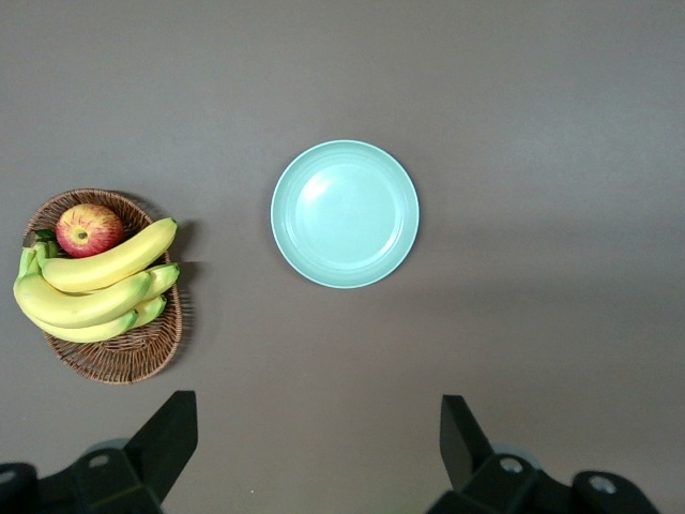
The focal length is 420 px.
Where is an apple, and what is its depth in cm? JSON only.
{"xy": [89, 229], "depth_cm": 51.6}
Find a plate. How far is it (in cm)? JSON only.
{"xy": [344, 202], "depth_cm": 56.9}
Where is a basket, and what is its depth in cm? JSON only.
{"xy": [134, 356], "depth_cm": 60.8}
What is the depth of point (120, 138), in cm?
56.6
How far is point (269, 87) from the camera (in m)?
0.552
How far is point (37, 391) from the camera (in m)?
0.633
